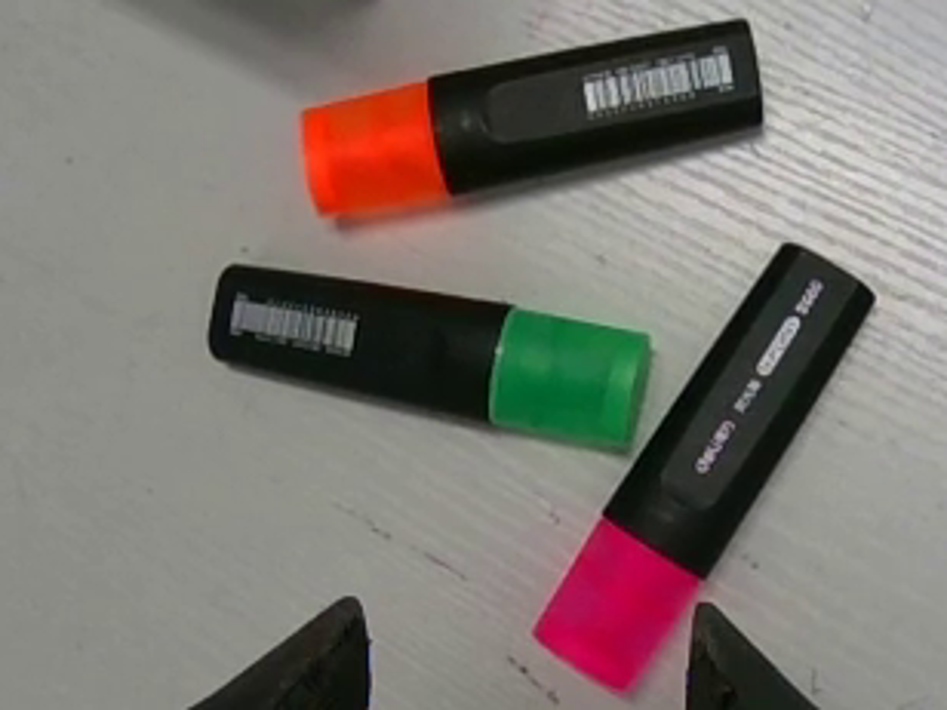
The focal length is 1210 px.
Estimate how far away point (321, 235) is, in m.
0.293
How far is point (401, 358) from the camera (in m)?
0.274
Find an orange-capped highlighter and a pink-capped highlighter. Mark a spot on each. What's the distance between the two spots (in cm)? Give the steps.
Orange-capped highlighter: pixel (475, 130), depth ≈ 26.8 cm
Pink-capped highlighter: pixel (693, 484), depth ≈ 26.2 cm
Difference across the image ≈ 9.2 cm
Depth difference = 26.8 - 26.2 = 0.6 cm
Straight-line distance = √(difference across the image² + depth difference²) = √(9.2² + 0.6²) = 9.2 cm
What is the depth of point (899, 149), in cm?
26.6
